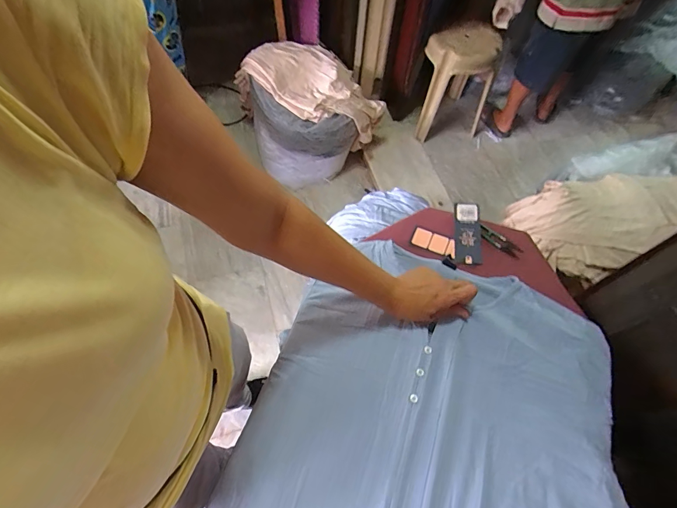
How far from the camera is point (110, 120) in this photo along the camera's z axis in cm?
21.9

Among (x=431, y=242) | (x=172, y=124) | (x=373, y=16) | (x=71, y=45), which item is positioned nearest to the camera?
(x=71, y=45)

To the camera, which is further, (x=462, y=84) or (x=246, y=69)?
(x=462, y=84)

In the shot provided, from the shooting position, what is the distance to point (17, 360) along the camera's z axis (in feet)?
0.594

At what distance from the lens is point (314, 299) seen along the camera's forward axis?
600 mm

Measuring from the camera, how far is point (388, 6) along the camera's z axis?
4.535 ft

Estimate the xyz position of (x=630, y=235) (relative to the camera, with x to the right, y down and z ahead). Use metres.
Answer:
(0.755, -0.049, 0.950)

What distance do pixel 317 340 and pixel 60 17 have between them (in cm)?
47.1

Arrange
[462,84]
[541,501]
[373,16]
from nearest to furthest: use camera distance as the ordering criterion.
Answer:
1. [541,501]
2. [373,16]
3. [462,84]

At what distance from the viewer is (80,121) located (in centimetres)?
20.9

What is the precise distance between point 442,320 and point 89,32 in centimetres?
51.2

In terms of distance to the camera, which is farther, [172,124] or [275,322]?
[275,322]

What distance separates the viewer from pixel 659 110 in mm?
2030

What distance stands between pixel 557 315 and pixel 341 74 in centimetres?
134.5

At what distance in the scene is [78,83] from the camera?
0.197 meters

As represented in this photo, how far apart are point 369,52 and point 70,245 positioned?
1610 mm

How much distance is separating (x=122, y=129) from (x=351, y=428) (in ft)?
1.470

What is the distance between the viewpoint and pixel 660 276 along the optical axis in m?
0.455

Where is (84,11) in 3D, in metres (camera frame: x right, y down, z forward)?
(-0.132, -0.126, 0.191)

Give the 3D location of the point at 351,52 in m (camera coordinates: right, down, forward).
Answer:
(0.059, -0.900, 1.638)

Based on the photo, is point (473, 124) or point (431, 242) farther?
point (473, 124)

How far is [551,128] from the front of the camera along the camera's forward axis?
1876mm

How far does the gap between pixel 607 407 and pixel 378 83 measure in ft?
4.952
